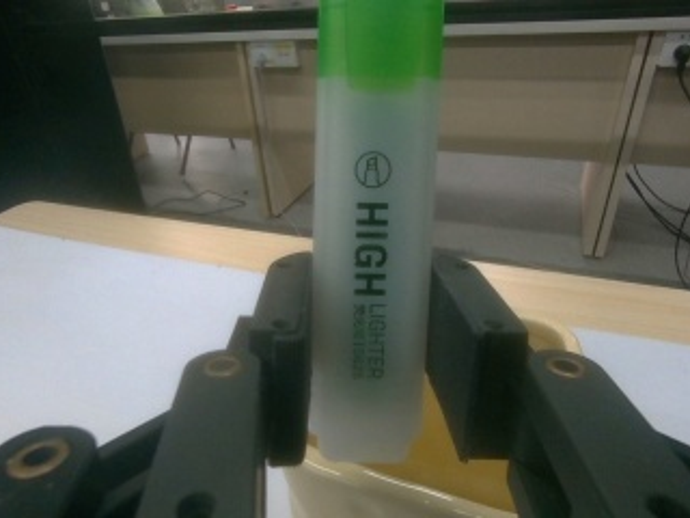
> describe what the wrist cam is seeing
A dark two-jaw gripper is holding a highlighter with a green top and a translucent whitish body upright. Below it is a yellowish container on a white surface with a light wood edge. Behind that are beige desks, a grey floor and some loose cables.
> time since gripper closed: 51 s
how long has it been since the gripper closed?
51 s
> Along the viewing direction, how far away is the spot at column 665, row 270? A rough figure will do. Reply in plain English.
From the viewpoint of this photo, the spot at column 665, row 270 is 155 centimetres away.
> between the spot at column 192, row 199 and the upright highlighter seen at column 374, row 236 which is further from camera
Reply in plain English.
Of the spot at column 192, row 199 and the upright highlighter seen at column 374, row 236, the more distant from the viewpoint is the spot at column 192, row 199.
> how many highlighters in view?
just one
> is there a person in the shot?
No, there's nobody in view.
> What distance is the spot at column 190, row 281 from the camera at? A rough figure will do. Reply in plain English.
The spot at column 190, row 281 has a depth from the camera of 40 centimetres.
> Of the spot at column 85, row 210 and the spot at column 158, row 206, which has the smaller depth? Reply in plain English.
From the camera's viewpoint, the closer of the spot at column 85, row 210 and the spot at column 158, row 206 is the spot at column 85, row 210.
